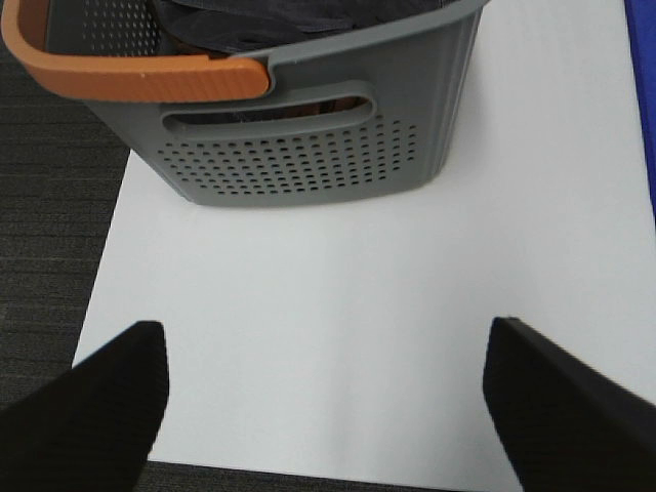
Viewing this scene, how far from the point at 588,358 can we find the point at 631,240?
9.3 centimetres

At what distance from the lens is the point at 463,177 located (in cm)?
40.3

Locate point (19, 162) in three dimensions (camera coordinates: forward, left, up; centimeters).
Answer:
(138.2, 82.8, 16.6)

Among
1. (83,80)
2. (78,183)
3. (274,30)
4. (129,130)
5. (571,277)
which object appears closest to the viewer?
(83,80)

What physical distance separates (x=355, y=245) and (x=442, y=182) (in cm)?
8.7

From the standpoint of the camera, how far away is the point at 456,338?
353mm

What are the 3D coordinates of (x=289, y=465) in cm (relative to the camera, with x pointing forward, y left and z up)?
(33.5, 2.4, -15.9)

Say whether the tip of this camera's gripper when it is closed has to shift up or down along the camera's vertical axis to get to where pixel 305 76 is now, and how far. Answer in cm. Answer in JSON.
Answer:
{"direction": "up", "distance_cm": 10.3}

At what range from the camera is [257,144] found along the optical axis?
1.006 ft

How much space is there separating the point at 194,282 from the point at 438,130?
0.715ft

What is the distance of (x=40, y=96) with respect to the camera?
1.469 m

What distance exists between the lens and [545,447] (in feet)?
0.310

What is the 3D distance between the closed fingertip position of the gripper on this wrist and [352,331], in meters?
0.249

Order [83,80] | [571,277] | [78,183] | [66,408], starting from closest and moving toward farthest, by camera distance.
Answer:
[66,408]
[83,80]
[571,277]
[78,183]

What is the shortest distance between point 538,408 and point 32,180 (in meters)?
1.502

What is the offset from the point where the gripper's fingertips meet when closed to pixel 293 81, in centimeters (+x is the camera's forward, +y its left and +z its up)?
(12.7, 1.6, 10.1)

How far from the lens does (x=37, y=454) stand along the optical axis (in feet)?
0.223

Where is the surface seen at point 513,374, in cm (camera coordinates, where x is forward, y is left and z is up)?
(10.6, -3.9, -3.1)

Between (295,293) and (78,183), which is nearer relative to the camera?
(295,293)

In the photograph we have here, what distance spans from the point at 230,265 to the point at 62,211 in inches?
42.34

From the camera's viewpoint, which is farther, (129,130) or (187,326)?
(187,326)

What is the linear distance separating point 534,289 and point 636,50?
0.753 ft

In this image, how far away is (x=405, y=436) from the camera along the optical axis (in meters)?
0.332

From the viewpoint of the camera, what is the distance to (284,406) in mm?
350

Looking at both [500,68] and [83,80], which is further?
[500,68]

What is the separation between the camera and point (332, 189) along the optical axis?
1.231 ft

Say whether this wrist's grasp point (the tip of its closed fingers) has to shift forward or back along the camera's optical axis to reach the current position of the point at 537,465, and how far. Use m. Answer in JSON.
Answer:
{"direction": "back", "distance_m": 0.023}
